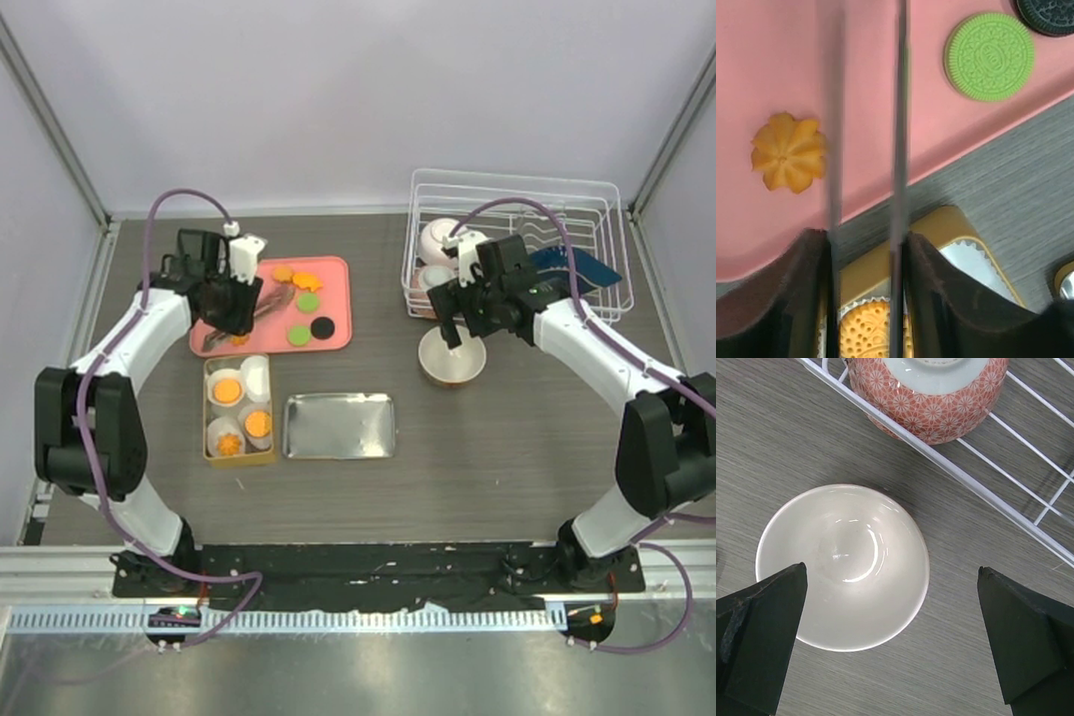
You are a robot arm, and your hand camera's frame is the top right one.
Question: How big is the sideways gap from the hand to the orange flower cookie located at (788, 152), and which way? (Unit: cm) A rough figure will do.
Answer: Left: 4 centimetres

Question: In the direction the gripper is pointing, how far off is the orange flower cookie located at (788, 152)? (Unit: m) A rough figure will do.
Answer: 0.07 metres

